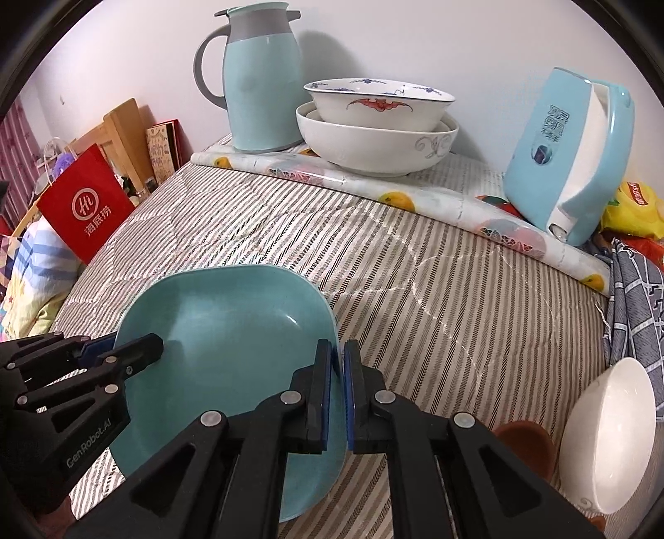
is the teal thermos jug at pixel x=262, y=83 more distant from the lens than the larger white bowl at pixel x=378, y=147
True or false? True
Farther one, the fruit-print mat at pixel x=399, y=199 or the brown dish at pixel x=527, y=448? The fruit-print mat
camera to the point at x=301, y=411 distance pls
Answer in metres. 0.072 metres
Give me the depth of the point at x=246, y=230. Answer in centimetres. 24.6 centimetres
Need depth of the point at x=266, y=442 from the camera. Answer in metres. 0.055 metres
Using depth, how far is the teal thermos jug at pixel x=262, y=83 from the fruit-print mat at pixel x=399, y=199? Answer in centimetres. 24.4 centimetres
